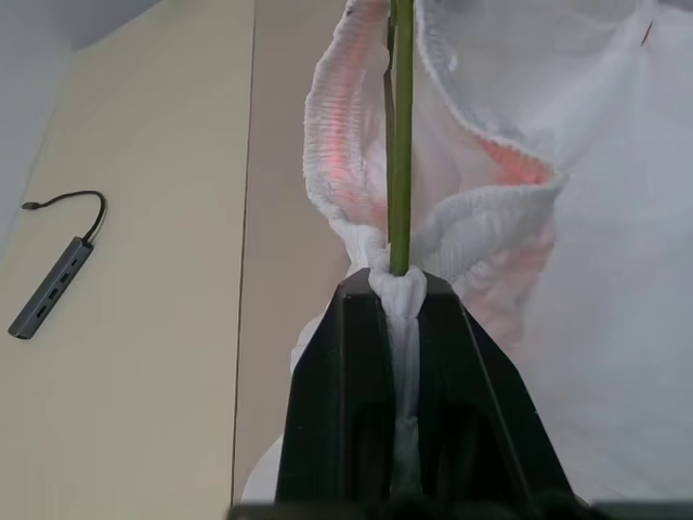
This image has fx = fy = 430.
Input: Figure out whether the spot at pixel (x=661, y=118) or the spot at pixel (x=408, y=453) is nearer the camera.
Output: spot at pixel (x=408, y=453)
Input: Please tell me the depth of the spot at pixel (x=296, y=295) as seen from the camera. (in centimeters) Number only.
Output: 29.8
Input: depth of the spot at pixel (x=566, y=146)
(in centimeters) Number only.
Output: 24.4
